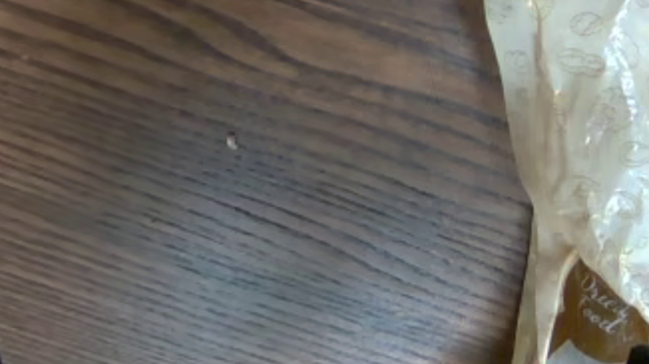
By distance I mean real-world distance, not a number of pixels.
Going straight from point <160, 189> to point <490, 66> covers 9.0 centimeters.
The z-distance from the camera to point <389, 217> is 16.8 centimeters.
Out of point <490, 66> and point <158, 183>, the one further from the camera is point <158, 183>.
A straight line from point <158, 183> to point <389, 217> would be 6.2 centimeters long.
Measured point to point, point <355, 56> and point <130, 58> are 5.6 centimeters apart.
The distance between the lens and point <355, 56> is 15.2 centimeters.
